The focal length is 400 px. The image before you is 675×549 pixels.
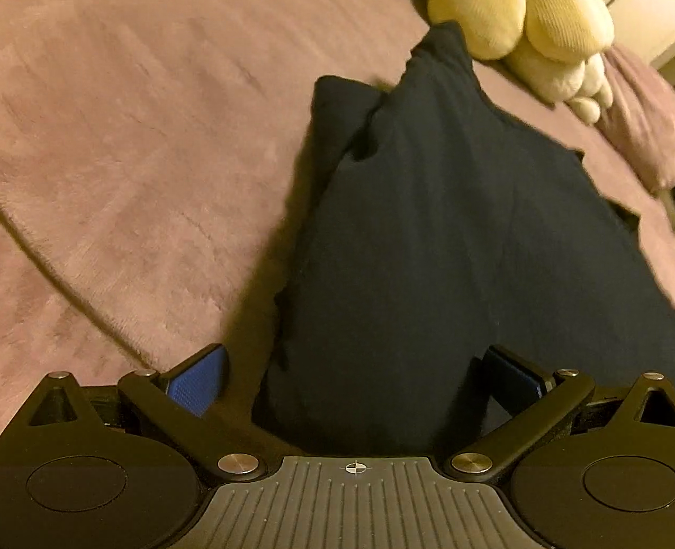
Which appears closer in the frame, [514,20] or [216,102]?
[216,102]

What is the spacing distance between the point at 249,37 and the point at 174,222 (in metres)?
0.17

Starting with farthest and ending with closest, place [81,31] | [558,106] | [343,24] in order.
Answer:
1. [558,106]
2. [343,24]
3. [81,31]

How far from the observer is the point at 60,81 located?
0.15m

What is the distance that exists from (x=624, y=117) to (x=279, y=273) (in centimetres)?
91.5

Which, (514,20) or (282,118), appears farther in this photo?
(514,20)

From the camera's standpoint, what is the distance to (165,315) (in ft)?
0.46

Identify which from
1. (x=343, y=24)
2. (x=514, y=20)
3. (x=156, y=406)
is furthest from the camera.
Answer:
(x=514, y=20)

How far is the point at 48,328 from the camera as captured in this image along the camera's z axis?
117 millimetres

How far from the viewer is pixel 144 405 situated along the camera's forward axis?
3.15 inches

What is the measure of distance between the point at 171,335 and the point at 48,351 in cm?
5.0

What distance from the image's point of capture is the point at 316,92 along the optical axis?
24.2cm

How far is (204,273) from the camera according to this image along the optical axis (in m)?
0.15

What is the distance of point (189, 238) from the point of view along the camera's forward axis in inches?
6.18

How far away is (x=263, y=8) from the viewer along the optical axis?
0.27 metres

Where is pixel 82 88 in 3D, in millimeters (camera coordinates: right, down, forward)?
(-130, -91, 153)

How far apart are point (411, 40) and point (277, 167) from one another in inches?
12.35

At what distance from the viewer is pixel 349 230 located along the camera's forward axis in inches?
5.87

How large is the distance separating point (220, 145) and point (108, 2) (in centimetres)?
15.1

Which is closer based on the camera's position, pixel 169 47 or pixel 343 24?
pixel 169 47

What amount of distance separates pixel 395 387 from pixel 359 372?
0.044ft

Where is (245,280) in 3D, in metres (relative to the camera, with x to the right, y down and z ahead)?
(-0.039, 0.003, 0.163)

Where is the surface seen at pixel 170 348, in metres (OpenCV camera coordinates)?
(-0.062, 0.028, 0.135)
